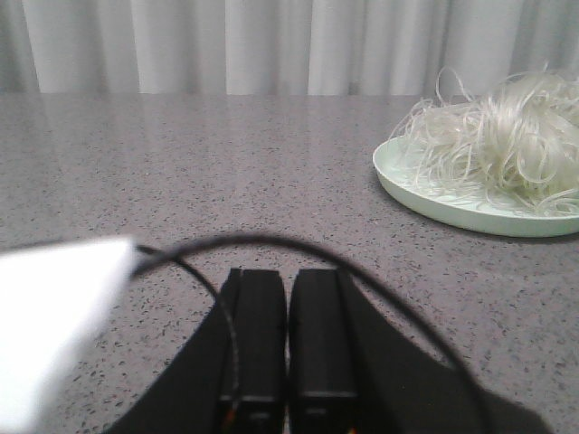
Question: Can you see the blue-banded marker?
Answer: No.

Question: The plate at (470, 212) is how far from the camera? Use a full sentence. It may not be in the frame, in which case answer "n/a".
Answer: Along the camera's viewing axis, the plate at (470, 212) is 288 millimeters out.

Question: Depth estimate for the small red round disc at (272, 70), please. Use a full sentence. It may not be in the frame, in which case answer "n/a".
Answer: n/a

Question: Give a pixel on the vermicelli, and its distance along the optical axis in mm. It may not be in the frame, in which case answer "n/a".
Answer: (507, 136), 324 millimeters

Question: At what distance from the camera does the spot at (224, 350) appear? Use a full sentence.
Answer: From the viewpoint of this photo, the spot at (224, 350) is 78 millimeters away.

